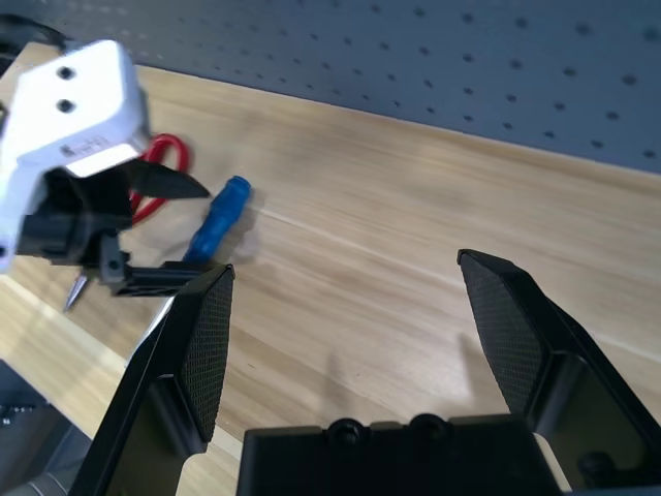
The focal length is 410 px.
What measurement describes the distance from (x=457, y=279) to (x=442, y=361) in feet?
0.157

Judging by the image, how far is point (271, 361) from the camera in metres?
0.253

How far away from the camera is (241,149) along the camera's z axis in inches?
12.92

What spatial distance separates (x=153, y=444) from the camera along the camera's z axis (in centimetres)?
7.7

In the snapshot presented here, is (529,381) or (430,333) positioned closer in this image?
(529,381)

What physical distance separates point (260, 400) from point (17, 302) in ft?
0.770

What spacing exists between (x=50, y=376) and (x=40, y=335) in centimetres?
3.7

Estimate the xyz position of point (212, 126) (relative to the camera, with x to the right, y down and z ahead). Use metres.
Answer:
(-0.097, -0.103, 0.346)

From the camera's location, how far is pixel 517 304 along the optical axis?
0.301 feet

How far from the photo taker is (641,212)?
21.6 centimetres

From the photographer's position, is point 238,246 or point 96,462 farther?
point 238,246

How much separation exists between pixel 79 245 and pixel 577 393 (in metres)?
0.233

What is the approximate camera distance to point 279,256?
11.07 inches

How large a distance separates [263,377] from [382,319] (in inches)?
3.21

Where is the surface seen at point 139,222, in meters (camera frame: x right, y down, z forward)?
(-0.151, -0.020, 0.329)

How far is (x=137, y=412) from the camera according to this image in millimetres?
73

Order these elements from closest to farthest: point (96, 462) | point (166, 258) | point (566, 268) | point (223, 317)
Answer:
point (96, 462) → point (223, 317) → point (566, 268) → point (166, 258)

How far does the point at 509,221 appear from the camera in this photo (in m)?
0.239

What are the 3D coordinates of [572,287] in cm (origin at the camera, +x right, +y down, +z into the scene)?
(13.3, 2.2, 21.6)

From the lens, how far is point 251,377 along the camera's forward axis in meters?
0.253

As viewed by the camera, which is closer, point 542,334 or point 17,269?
point 542,334

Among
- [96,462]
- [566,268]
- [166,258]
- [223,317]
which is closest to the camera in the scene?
[96,462]

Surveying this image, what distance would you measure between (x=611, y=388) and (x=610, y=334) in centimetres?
16.6
